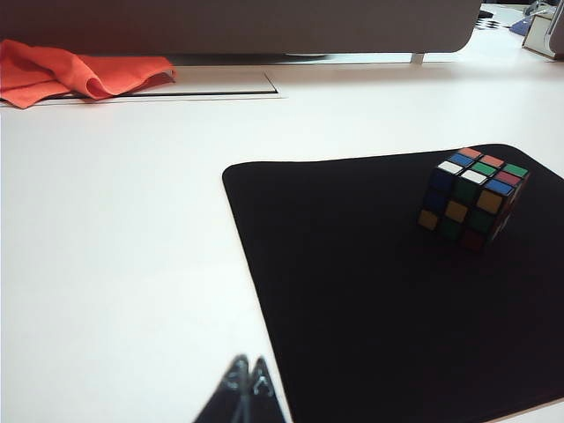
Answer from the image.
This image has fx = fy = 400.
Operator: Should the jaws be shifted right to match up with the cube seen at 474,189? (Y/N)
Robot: Y
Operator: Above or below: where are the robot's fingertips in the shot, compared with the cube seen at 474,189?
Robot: below
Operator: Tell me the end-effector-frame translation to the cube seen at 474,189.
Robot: 5.8 inches right; 2.1 inches down; 8.4 inches forward
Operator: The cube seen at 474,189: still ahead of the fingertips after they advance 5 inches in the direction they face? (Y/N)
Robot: Y
